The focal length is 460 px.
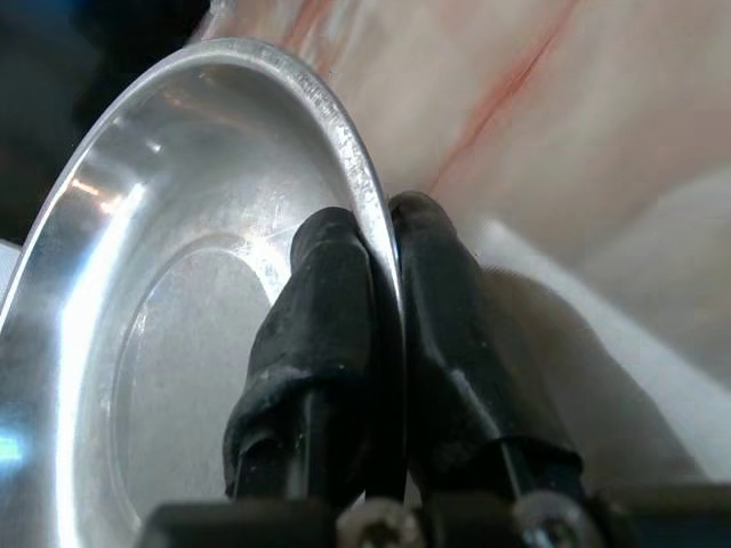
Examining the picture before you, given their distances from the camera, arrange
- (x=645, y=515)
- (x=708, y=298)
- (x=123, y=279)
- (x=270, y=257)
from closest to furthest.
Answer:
(x=645, y=515) < (x=708, y=298) < (x=270, y=257) < (x=123, y=279)

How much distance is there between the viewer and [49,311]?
0.650ft

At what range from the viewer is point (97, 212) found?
192 millimetres

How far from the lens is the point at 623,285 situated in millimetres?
89

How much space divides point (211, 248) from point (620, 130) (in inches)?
4.99

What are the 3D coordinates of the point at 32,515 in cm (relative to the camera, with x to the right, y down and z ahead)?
(-12.4, 9.2, 17.0)

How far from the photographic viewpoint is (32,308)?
0.196 meters

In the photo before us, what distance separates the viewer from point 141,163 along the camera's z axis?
17.7 cm

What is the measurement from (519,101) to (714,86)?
1.98 inches

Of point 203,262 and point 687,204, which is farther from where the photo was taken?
point 203,262

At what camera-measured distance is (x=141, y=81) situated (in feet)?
0.494

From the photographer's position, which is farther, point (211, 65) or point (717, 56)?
point (211, 65)

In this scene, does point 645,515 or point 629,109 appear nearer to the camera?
point 645,515

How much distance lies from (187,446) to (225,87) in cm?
10.7

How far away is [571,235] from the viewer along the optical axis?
10.3 centimetres

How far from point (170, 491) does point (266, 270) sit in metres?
0.076

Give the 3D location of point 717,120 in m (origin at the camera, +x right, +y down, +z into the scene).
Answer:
(0.070, -0.029, 0.090)

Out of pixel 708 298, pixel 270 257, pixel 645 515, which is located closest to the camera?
pixel 645 515

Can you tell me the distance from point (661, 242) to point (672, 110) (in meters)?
0.033

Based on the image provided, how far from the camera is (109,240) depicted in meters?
0.194

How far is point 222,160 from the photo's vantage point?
6.15 inches

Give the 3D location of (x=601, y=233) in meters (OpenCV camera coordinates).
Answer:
(0.051, -0.008, 0.098)
